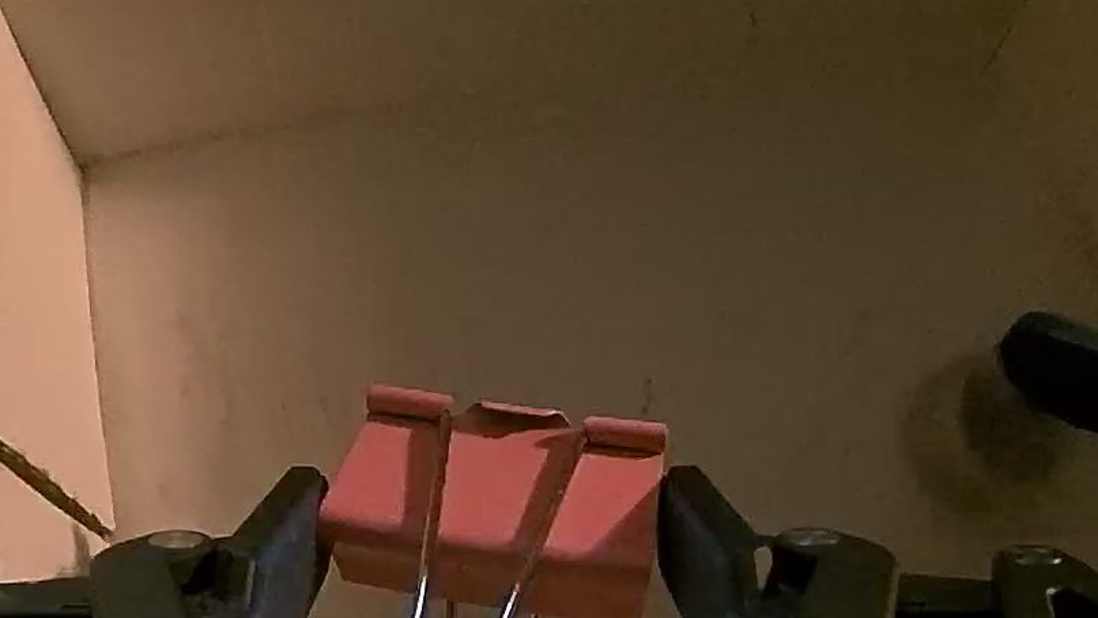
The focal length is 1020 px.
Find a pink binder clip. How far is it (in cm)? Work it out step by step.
Pixel: (514, 509)
Edge pixels: (333, 546), (647, 589)
Span in the image = sqrt((647 - 333)^2 + (589 - 546)^2) = 317 px
Actual span: about 4.5 cm
Distance from the camera = focal length * actual span / span in the image = 1020 * 4.5 / 317 = 14.5 cm
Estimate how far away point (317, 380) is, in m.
0.226
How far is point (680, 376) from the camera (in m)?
0.230
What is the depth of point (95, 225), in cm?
24.0
